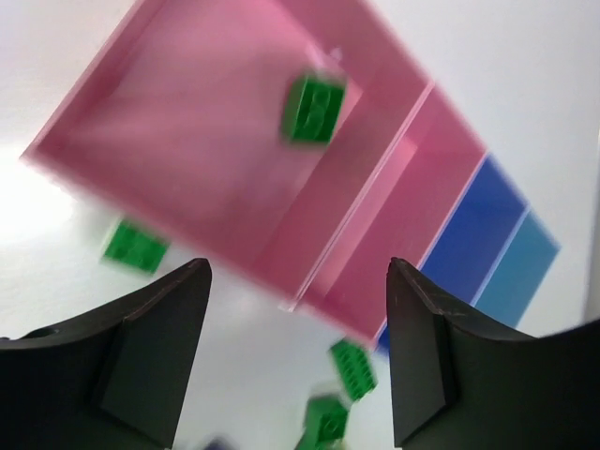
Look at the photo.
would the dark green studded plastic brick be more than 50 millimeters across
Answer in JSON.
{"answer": false}
